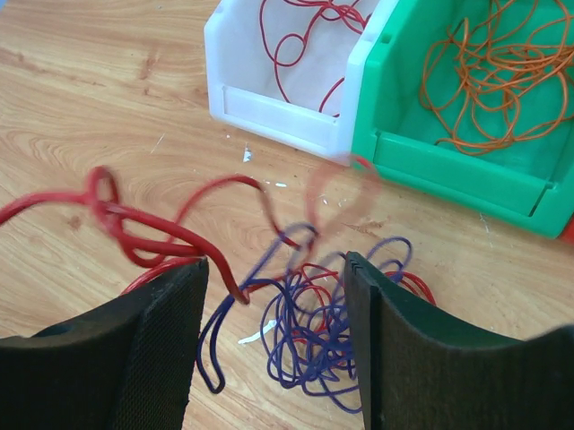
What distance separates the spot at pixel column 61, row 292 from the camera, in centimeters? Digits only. 32.9
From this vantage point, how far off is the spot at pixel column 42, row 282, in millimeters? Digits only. 339
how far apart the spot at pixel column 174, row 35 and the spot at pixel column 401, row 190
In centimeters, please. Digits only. 28.7
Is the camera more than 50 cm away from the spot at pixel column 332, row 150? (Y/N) N
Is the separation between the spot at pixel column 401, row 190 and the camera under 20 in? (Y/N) Y
